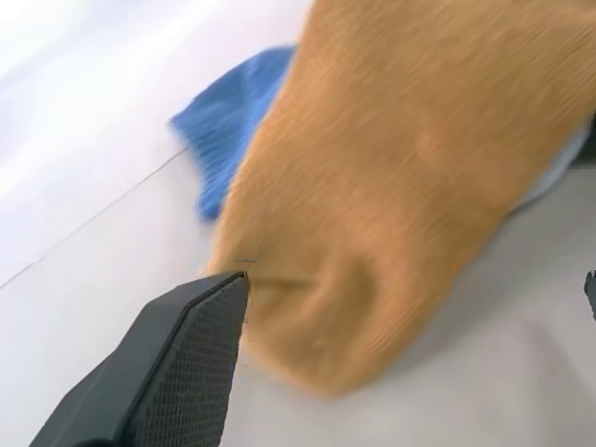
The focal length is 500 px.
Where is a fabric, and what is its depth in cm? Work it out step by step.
Location: (389, 159)
Endpoints: (309, 16), (518, 199)
Apparent size = √((518 − 309)² + (199 − 16)²) = 278 px
Physical size ≈ 7.3 cm
Distance = focal length × physical size ÷ apparent size = 500 × 7.3 ÷ 278 = 13.1 cm
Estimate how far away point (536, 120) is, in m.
0.119
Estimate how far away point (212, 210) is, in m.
0.170
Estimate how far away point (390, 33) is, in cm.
12.7
